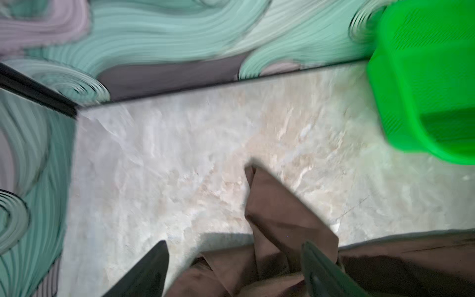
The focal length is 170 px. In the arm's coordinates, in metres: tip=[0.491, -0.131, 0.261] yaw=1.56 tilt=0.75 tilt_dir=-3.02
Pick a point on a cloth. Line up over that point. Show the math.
Cloth: at (426, 266)
Spot straight below the gripper: (248, 217)
Error right in the image ≈ 0.289 m
Error up in the image ≈ -0.072 m
Image right, in the arm's axes = (cos(yaw), sin(yaw)) = (cos(1.56), sin(1.56)) = (0.011, 1.000)
Image up, in the arm's axes = (-sin(yaw), cos(yaw)) = (-1.000, 0.011)
Move = error right · image right + error up · image up = 0.289 · (0.011, 1.000) + (-0.072) · (-1.000, 0.011) = (0.075, 0.288) m
New position = tip + move = (0.491, -0.131) + (0.075, 0.288) = (0.566, 0.157) m
Distance to move = √(0.075² + 0.288²) = 0.298 m
Lined up before moving (within 0.02 m)? 0.298 ≥ 0.02, so no
